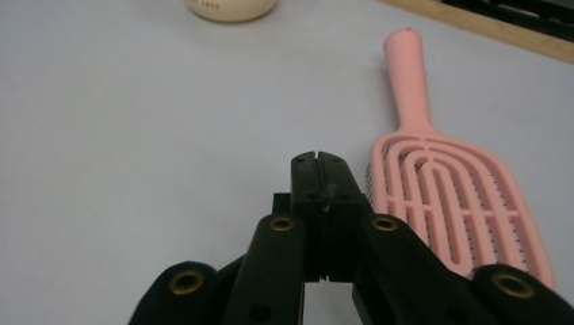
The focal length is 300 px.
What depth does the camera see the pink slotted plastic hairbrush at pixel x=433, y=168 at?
It's about 163 millimeters away.

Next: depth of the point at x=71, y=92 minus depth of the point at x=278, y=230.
by 158 millimeters

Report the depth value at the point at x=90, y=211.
The camera is 170 millimeters from the point at x=90, y=211.

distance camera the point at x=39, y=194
It's roughly 175 millimeters from the lens.

